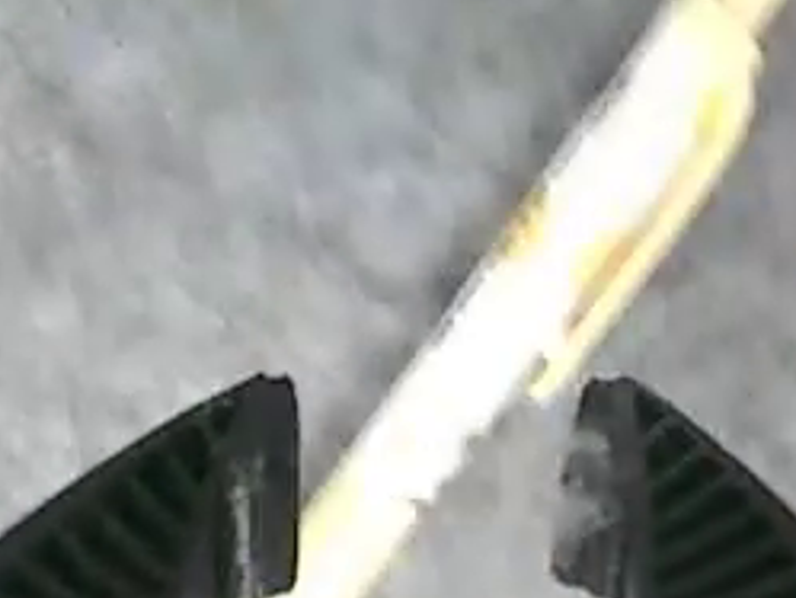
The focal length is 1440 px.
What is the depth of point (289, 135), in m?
0.159
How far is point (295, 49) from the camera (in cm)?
15.5
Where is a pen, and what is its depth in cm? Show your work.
Pixel: (599, 209)
Edge pixels: (445, 318), (554, 396)
Apparent span = sqrt((554 - 445)**2 + (396 - 318)**2) = 134 px
True span ~ 1.6 cm
Depth = focal length * true span / apparent span = 1440 * 1.6 / 134 = 17.2 cm
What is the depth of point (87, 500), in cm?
11.1
